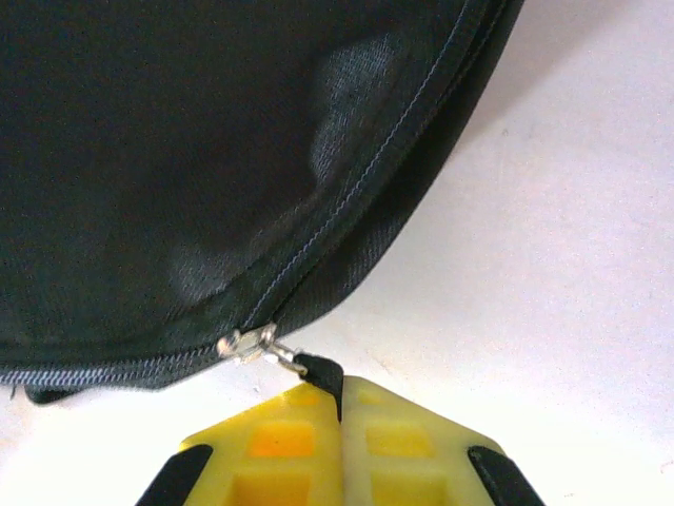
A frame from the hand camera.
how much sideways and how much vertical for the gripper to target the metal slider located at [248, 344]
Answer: 1.0 in left / 0.0 in up
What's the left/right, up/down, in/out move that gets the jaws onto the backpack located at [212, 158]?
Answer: 1.9 in left / 1.4 in up / 3.3 in forward
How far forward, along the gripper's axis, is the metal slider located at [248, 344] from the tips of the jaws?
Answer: 0.8 in
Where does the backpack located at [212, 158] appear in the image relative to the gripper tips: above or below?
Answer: above
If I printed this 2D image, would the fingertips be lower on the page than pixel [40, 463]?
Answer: no
